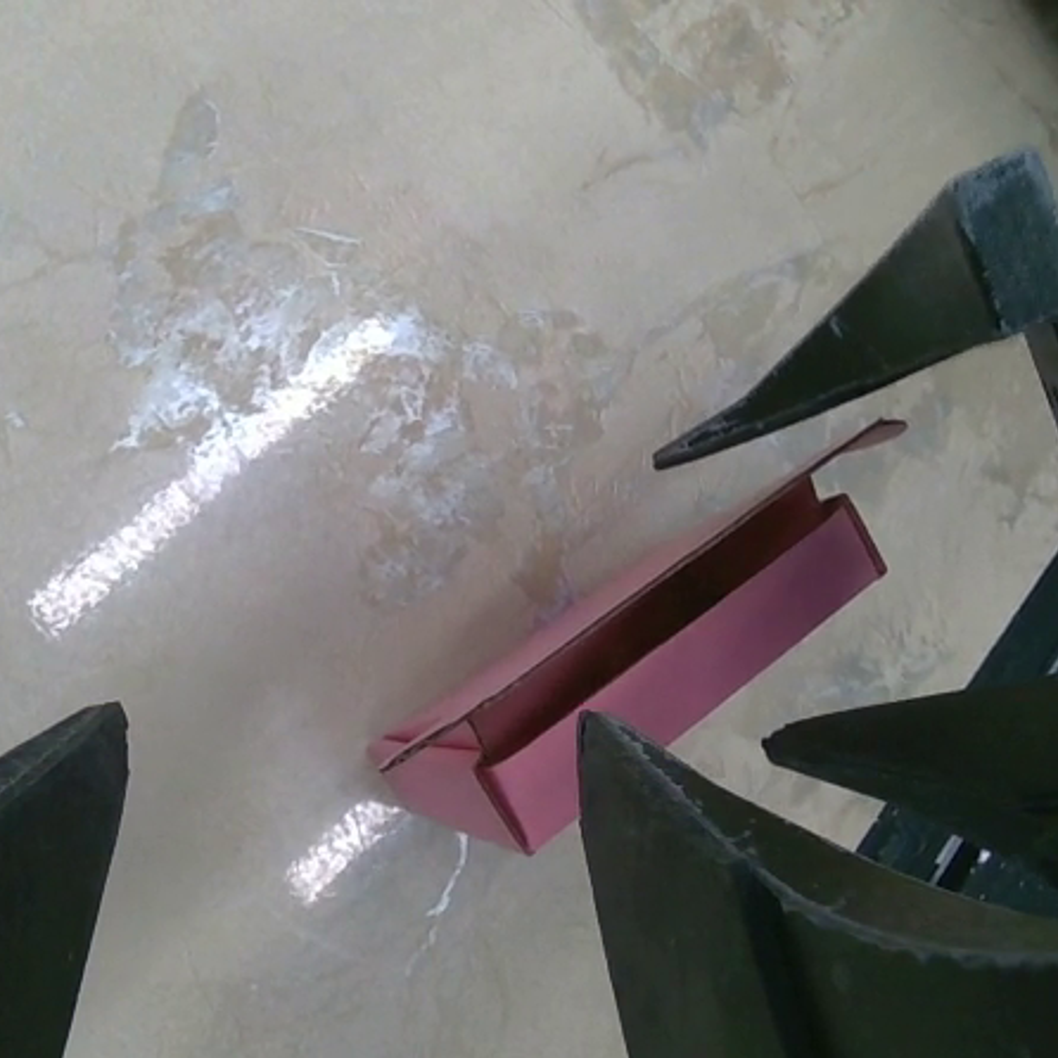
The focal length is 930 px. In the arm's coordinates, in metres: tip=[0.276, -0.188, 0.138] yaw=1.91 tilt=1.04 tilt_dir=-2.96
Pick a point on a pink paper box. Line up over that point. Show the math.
Pink paper box: pixel (651, 653)
Going straight down, the gripper lands at: (254, 735)
Offset right in the picture ≈ 0.084 m
Offset up in the picture ≈ 0.018 m
Picture right, in the arm's axes = (cos(yaw), sin(yaw)) = (cos(1.91), sin(1.91)) = (-0.333, 0.943)
Picture up, in the arm's axes = (-sin(yaw), cos(yaw)) = (-0.943, -0.333)
Move = offset right × picture right + offset up × picture up = 0.084 × (-0.333, 0.943) + 0.018 × (-0.943, -0.333) = (-0.045, 0.073) m
New position = tip + move = (0.276, -0.188) + (-0.045, 0.073) = (0.231, -0.115) m
Distance to move = √((-0.045)² + 0.073²) = 0.086 m
Lined up already (within 0.02 m)? 0.086 ≥ 0.02, so no
